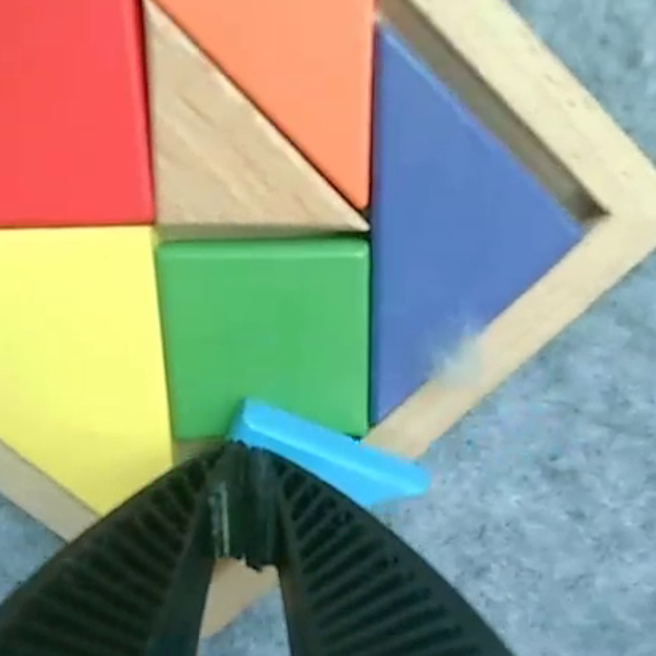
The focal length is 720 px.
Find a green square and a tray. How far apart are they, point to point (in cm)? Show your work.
Green square: pixel (263, 331), depth ≈ 11.7 cm
Tray: pixel (531, 82), depth ≈ 10.0 cm
Gap across the image ≈ 5.2 cm
Depth gap = 11.7 - 10.0 = 1.7 cm
Distance = √(gap across the image² + depth gap²) = √(5.2² + 1.7²) = 5.5 cm
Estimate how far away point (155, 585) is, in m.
0.091
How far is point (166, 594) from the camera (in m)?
0.090
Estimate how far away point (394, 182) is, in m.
0.108
